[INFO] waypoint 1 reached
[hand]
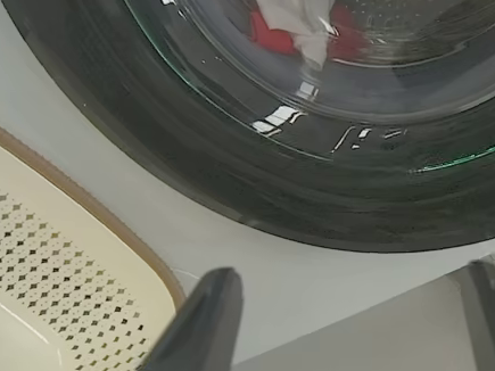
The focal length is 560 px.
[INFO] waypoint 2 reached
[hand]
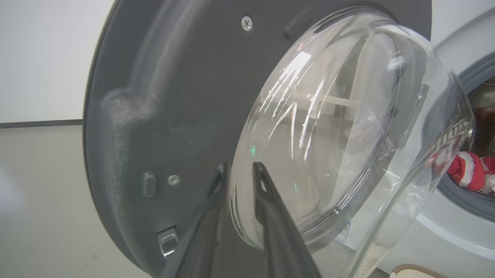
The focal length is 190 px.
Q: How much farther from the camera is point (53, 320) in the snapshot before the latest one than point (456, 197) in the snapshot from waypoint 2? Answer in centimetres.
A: 19.9 centimeters
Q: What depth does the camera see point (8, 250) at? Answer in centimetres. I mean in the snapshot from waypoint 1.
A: 52.2 centimeters
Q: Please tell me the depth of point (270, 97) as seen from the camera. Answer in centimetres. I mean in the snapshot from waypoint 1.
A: 43.2 centimeters
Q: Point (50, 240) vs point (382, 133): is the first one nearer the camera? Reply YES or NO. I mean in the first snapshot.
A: NO
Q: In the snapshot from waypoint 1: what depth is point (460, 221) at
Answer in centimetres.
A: 39.7 centimeters
